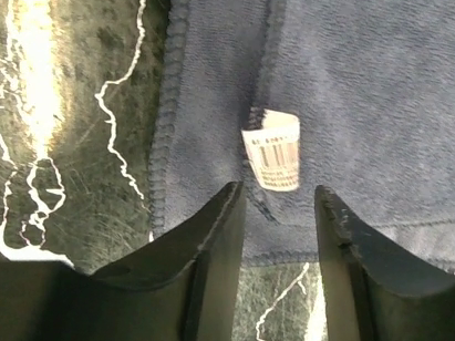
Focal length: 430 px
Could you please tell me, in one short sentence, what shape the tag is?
The tag is roughly rectangular.
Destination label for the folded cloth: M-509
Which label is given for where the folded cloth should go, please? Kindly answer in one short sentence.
The folded cloth should go to M-509.
How wide does the hand have to open to take the white tag at (271, 148) (centimeters)? Answer in a sentence.
That'd be about 1.9 cm.
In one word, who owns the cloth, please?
Unknown
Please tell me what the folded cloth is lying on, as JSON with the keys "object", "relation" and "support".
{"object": "folded cloth", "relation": "on", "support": "marbled surface"}
